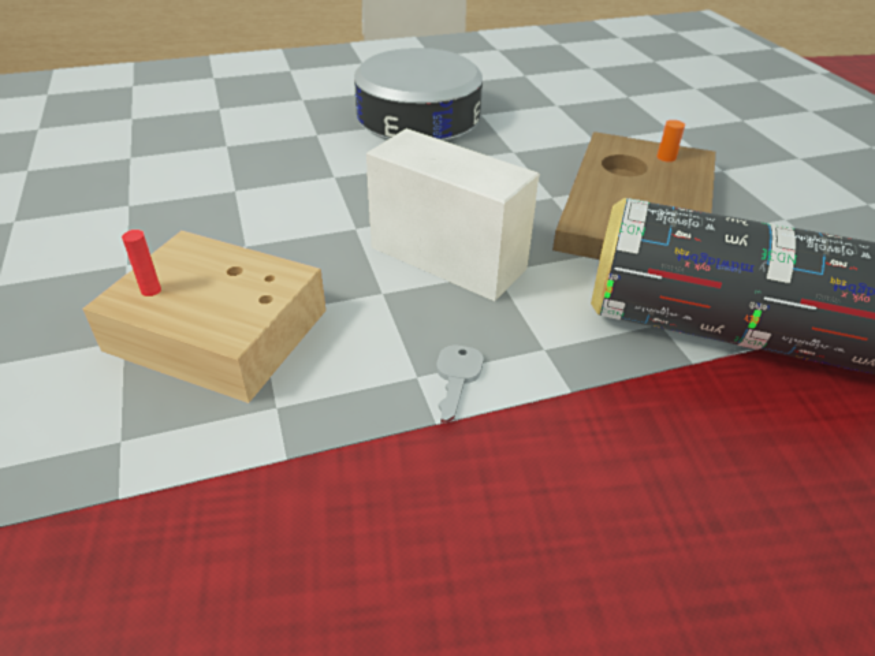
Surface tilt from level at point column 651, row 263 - 54 deg
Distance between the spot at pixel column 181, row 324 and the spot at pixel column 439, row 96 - 230 millimetres
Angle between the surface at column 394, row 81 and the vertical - 90 deg
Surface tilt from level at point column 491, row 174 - 0 deg
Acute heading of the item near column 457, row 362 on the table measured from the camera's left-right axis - 77 deg
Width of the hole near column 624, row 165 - 27 millimetres
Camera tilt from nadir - 48 deg
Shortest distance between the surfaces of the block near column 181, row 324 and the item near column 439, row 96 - 163 millimetres
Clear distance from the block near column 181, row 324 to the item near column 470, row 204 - 51 millimetres
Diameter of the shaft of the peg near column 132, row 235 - 8 millimetres
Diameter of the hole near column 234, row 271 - 7 millimetres
